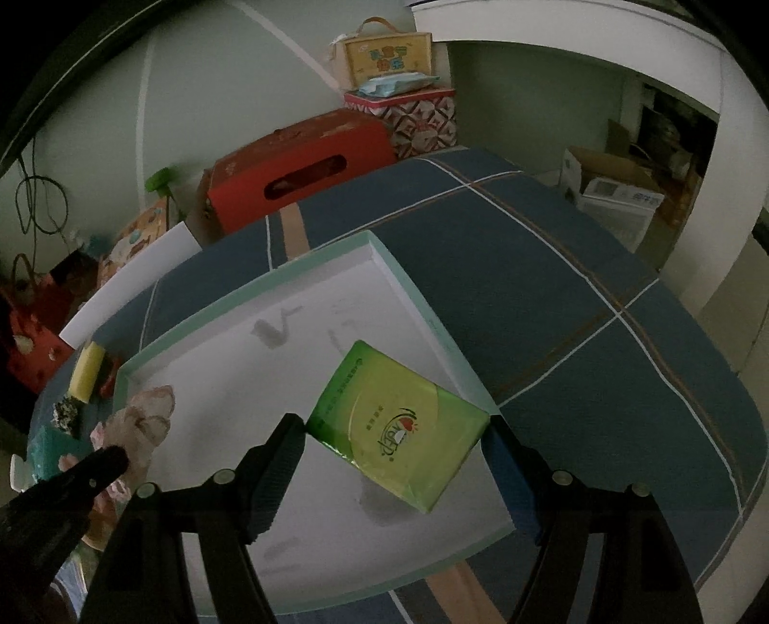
If you covered the left half of this photo with your hand, would most of the white tray near (257,356) still be visible?
=> No
If this photo were cut into a left photo and a right photo, which one, left or right, would the white tray near (257,356) mostly fit into?
=> Left
